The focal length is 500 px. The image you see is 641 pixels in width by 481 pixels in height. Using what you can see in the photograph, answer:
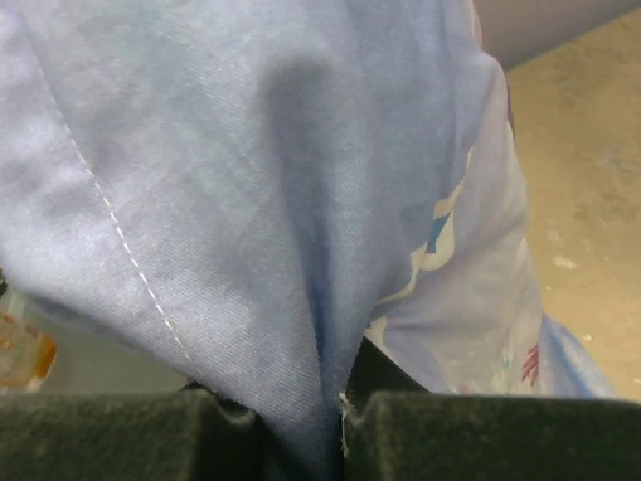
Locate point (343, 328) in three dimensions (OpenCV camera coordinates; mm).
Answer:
(4, 14, 78)

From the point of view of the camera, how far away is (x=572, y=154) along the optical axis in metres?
0.60

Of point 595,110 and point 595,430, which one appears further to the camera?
point 595,110

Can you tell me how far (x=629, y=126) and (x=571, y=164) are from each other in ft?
0.26

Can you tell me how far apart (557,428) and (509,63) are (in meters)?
0.82

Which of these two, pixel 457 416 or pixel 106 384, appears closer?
pixel 457 416

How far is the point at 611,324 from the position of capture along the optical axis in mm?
473

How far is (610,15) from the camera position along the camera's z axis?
73.4cm

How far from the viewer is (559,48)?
713 millimetres

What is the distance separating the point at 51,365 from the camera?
723 mm

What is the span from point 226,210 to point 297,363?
1.10 inches

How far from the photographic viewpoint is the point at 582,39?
27.82 inches

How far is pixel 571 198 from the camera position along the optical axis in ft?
1.86

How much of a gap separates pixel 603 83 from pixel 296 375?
71.6 centimetres

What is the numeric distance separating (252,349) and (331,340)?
0.043 feet

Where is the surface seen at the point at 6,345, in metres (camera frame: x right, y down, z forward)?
(-0.432, 0.145, 0.661)

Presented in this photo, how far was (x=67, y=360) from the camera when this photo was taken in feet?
2.38

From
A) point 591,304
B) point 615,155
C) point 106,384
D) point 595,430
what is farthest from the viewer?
point 106,384

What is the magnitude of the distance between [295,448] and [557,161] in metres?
0.62

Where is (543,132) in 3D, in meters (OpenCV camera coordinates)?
(0.285, -0.138, 0.638)

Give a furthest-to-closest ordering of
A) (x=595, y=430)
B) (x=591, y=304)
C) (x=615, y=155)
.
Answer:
(x=615, y=155), (x=591, y=304), (x=595, y=430)

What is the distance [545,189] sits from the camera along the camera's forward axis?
0.59 metres
